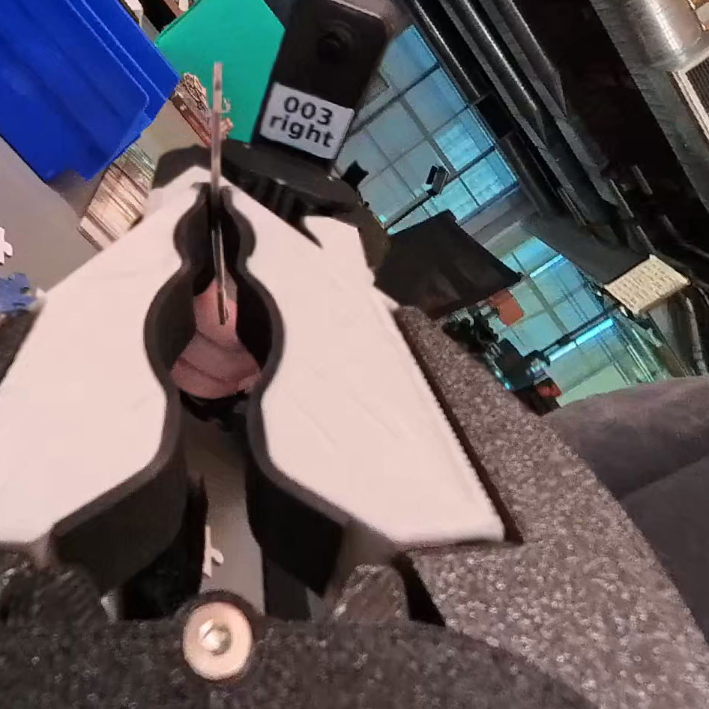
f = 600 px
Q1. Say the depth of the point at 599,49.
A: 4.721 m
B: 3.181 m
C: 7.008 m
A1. A: 4.721 m

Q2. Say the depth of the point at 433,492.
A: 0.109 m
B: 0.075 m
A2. B: 0.075 m

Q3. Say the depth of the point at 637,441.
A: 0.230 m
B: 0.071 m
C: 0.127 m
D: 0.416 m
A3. D: 0.416 m

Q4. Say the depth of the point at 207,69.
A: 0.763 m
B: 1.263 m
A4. B: 1.263 m

